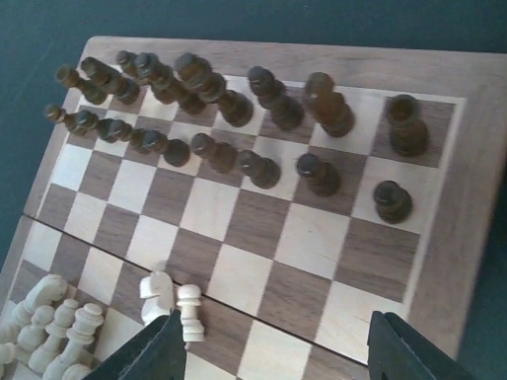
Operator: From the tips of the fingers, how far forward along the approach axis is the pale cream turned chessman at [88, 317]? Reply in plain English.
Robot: 0.091 m.
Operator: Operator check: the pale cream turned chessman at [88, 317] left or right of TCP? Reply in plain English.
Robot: Confirmed: left.
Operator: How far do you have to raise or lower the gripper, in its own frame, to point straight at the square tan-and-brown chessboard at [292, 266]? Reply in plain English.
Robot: Move 0.036 m down.
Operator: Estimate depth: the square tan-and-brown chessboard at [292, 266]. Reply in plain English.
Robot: Roughly 0.182 m.
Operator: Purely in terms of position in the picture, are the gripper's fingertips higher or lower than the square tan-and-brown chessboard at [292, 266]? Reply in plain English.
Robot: The gripper's fingertips are lower in the picture.
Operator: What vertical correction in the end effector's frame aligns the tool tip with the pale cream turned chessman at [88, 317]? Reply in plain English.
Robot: Go 0.081 m down.
